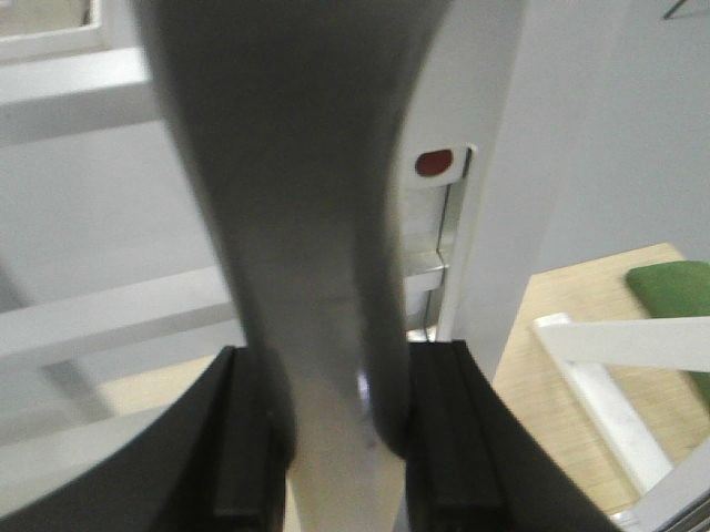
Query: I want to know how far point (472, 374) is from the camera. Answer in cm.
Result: The camera is 10.0 centimeters from point (472, 374).
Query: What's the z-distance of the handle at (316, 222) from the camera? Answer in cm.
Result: It's about 6.1 centimeters away.
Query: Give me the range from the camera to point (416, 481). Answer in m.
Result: Estimated at 0.093 meters.
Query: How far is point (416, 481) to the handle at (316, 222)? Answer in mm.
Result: Approximately 55 millimeters.
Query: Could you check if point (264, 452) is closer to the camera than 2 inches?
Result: no
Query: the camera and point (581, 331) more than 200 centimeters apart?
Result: no
